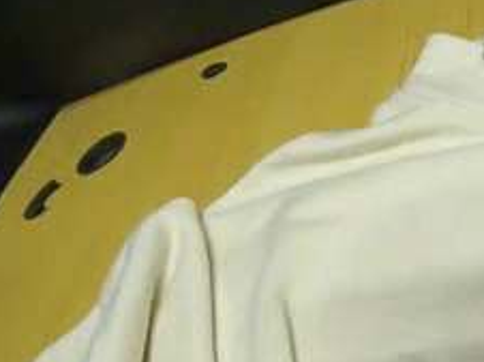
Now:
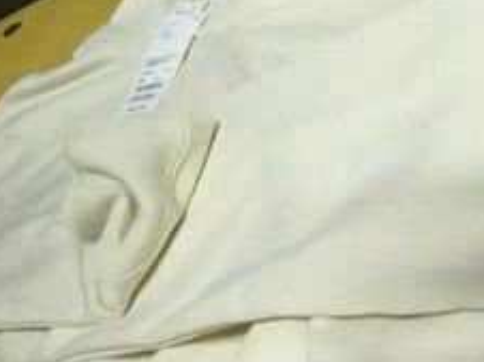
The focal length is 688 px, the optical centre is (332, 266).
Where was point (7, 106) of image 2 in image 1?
[272, 172]
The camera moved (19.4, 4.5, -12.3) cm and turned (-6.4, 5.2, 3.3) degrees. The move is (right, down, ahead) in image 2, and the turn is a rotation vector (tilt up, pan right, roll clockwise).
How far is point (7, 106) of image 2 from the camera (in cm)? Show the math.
In image 1: (272, 172)
Lens distortion: too large to triangulate
Depth ≈ 51.3 cm
